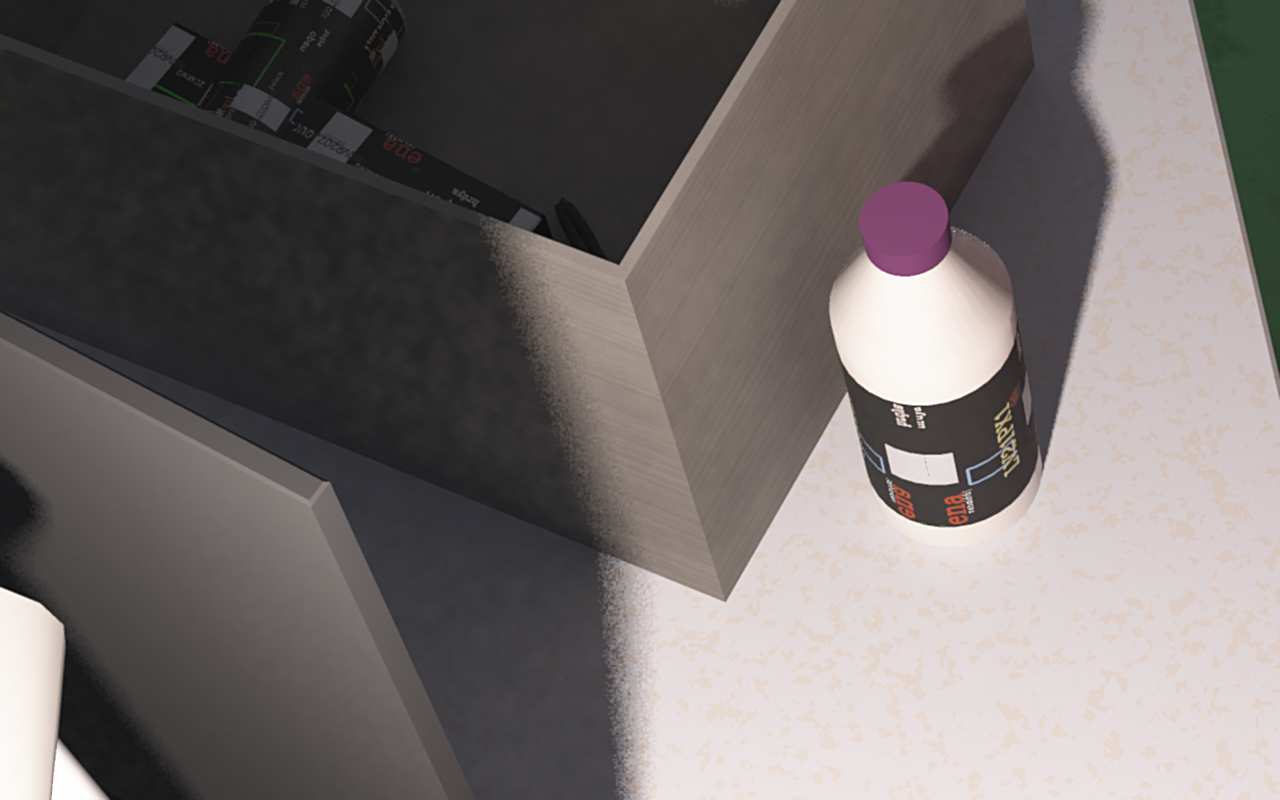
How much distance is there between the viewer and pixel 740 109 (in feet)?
4.597

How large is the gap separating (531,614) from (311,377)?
0.121 meters

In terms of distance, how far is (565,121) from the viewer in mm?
1671

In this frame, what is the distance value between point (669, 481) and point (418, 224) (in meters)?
0.143

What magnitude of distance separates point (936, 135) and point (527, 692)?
0.259 metres

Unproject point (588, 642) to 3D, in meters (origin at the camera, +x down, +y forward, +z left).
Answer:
(0.089, 1.551, 0.019)

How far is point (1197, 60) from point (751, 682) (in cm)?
31.3

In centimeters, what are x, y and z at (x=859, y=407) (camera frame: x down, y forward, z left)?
(0.3, 148.8, -7.8)

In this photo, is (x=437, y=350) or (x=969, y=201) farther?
(x=969, y=201)

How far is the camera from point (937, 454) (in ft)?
4.883

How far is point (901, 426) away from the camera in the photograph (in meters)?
1.476

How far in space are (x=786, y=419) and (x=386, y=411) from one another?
0.488 feet

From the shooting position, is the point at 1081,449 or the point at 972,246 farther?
the point at 1081,449

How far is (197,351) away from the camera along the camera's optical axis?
1605 mm

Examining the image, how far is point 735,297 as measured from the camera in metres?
1.455

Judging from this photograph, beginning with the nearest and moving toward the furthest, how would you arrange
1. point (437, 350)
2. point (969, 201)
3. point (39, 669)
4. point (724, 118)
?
1. point (39, 669)
2. point (724, 118)
3. point (437, 350)
4. point (969, 201)

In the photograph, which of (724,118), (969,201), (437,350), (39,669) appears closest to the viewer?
(39,669)

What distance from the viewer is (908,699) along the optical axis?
4.976 ft

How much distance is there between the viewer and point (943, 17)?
154.2 centimetres

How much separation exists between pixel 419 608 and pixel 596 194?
0.189m

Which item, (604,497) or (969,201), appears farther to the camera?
(969,201)

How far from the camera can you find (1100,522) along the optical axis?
1541 millimetres

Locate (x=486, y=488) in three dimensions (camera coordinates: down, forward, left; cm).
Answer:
(3.3, 157.4, 5.7)
